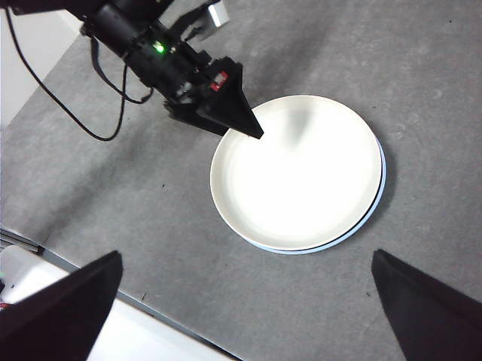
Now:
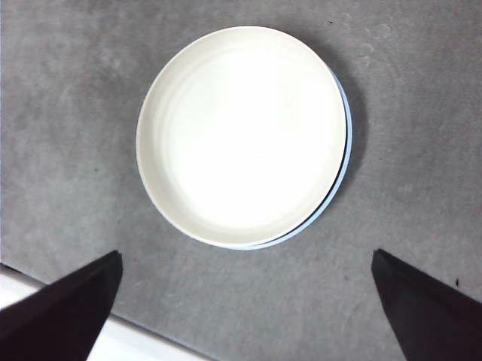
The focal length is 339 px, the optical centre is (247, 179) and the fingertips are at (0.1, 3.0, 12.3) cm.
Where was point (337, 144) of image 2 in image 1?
[370, 188]
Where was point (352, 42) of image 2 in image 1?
[389, 122]
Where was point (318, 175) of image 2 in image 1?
[352, 207]
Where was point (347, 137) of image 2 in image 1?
[381, 183]
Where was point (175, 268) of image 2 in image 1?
[215, 270]
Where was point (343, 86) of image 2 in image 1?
[382, 147]
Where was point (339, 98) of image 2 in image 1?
[378, 155]
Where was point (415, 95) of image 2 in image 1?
[435, 162]
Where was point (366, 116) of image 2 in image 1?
[396, 172]
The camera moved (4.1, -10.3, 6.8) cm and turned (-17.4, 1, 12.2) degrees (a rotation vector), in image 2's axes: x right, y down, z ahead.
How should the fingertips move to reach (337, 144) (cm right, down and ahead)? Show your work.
Same point in image 1: (370, 188)
Lens distortion: small
Without the rotation = (370, 188) rotated by (17.4, -1, -12.2) degrees = (357, 56)
Shift in y = 56 - 144 = -88 px
Pixels from centre = 56 - 179 = -123 px
Depth = (focal length * move down - pixels from centre * move ahead) / shift = (339 * (-10.3) - (-123) * 6.8) / (-88) = (-3491.7 - (-836.4)) / (-88) = -2655.3 / (-88) = 30.2 cm
Right of the camera = (x - centre x) * depth / focal length = (337 - 247) * 30.2 / 339 = 8.0 cm
Down from the camera = (y - centre y) * depth / focal length = (144 - 179) * 30.2 / 339 = -3.1 cm
From the fingertips = (right, down, depth) - fingertips = (8.0, -3.1, 30.2) - (0.1, 3.0, 12.3) = (7.9, -6.1, 17.9) cm
Would closing now pinch that exact spot? no
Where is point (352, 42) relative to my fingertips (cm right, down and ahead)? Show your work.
Same point in image 1: (389, 122)
Lens distortion: small
Without the rotation = (389, 122) rotated by (17.4, -1, -12.2) degrees = (370, -25)
Shift in y = -25 - 42 = -67 px
Pixels from centre = -25 - 179 = -204 px
Depth = (focal length * move down - pixels from centre * move ahead) / shift = (339 * (-10.3) - (-204) * 6.8) / (-67) = (-3491.7 - (-1387.2)) / (-67) = -2104.5 / (-67) = 31.4 cm
Right of the camera = (x - centre x) * depth / focal length = (352 - 247) * 31.4 / 339 = 9.7 cm
Down from the camera = (y - centre y) * depth / focal length = (42 - 179) * 31.4 / 339 = -12.7 cm
From the fingertips = (right, down, depth) - fingertips = (9.7, -12.7, 31.4) - (0.1, 3.0, 12.3) = (9.6, -15.7, 19.1) cm
Would closing now pinch that exact spot? no
